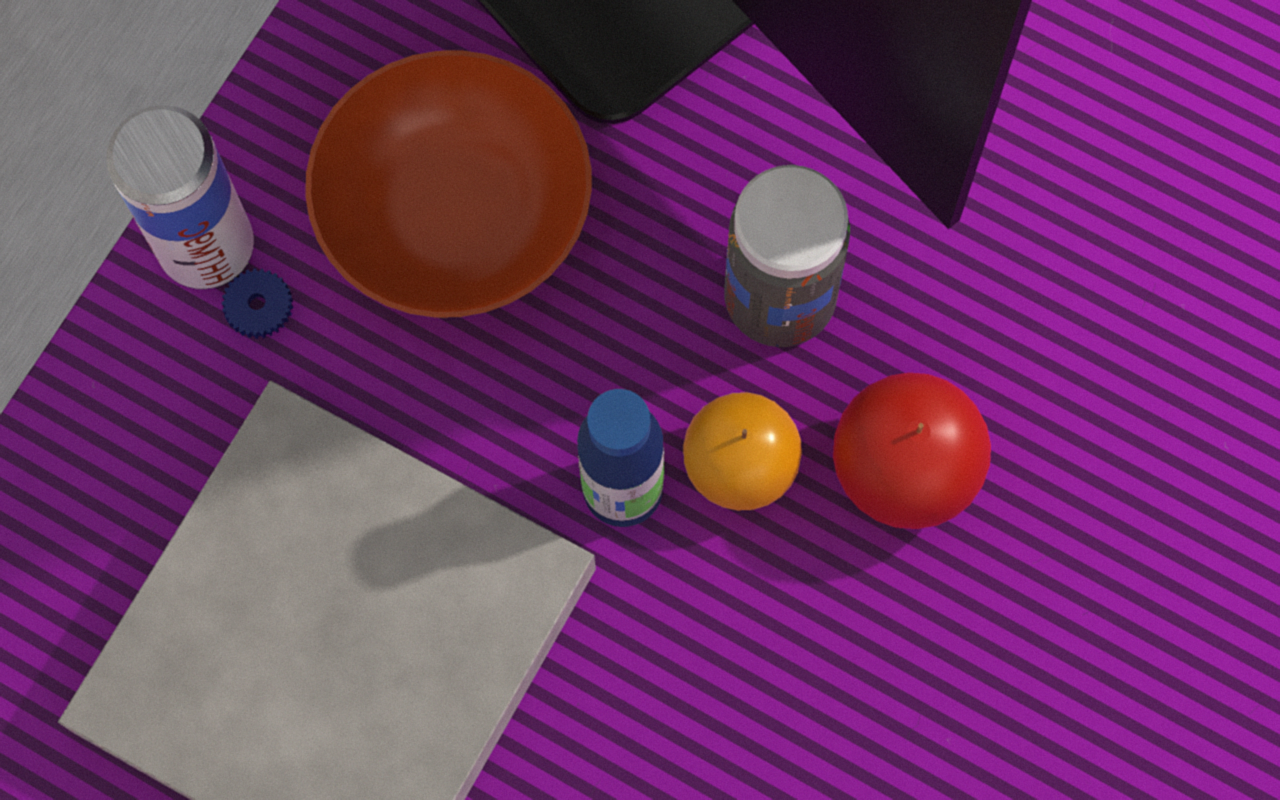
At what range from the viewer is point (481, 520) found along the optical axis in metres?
1.262

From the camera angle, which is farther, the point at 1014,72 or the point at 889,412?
the point at 1014,72

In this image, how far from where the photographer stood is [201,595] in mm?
1252

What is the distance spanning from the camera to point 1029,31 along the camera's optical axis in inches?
54.13

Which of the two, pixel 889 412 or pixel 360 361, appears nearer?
pixel 889 412

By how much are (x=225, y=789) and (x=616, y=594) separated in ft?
0.732

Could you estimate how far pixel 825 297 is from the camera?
126.2 cm

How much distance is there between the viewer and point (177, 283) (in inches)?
52.61

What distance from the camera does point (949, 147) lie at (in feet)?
3.851

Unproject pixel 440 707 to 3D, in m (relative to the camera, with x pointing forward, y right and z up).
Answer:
(1.235, -0.100, -0.154)

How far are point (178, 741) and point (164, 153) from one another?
293 mm

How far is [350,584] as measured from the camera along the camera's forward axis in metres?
1.253

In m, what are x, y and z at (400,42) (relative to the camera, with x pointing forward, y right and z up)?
(1.376, -0.134, 0.200)

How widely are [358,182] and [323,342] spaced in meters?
0.090

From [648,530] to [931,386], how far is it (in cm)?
16.9

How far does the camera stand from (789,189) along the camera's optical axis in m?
1.218

